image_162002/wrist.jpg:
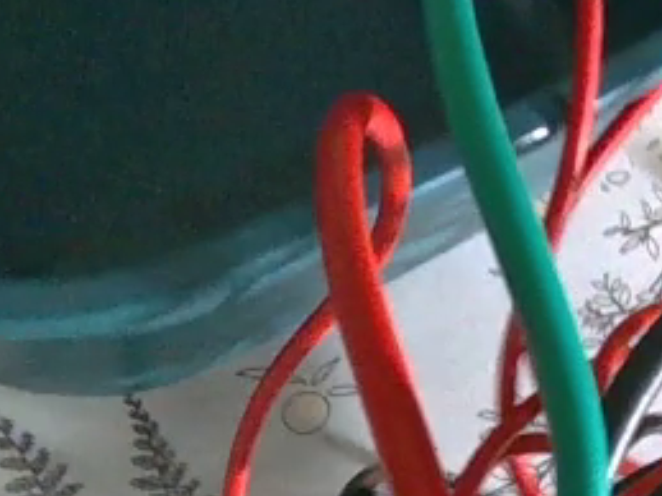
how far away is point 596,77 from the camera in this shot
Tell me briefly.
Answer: 13.2 centimeters, roughly.
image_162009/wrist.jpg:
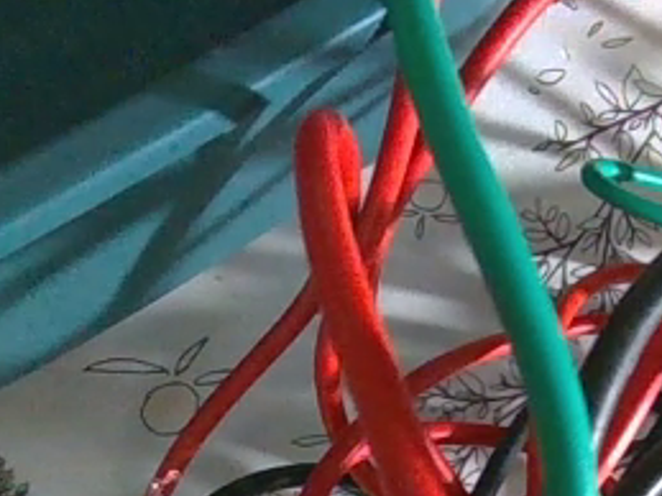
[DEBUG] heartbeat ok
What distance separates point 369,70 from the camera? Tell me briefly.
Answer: Roughly 11.0 centimeters from the viewpoint.
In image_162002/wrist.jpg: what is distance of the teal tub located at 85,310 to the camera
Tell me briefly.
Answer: 11.6 centimeters or so.
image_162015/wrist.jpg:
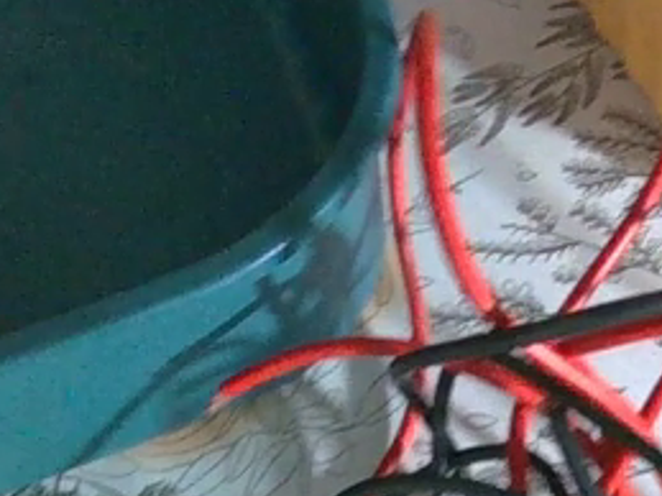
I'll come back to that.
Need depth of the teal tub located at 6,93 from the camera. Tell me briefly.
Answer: Roughly 27.7 centimeters from the viewpoint.
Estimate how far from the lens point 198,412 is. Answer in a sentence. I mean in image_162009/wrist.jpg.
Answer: The depth is 14.7 centimeters.
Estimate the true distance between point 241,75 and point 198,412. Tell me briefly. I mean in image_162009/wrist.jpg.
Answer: approx 6.4 centimeters
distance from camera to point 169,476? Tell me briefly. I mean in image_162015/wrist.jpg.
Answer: About 21.5 centimeters from the camera.
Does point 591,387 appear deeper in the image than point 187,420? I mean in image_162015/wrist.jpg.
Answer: No.
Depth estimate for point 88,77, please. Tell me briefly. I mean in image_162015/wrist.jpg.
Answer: About 27.5 centimeters.
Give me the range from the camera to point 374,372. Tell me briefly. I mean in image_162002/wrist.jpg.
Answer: Somewhere near 6.1 centimeters.
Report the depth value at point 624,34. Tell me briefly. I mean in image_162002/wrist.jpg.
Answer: 17.8 centimeters.
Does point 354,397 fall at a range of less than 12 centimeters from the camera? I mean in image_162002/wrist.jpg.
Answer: No.
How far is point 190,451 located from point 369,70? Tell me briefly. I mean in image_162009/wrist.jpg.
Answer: approx 6.4 centimeters
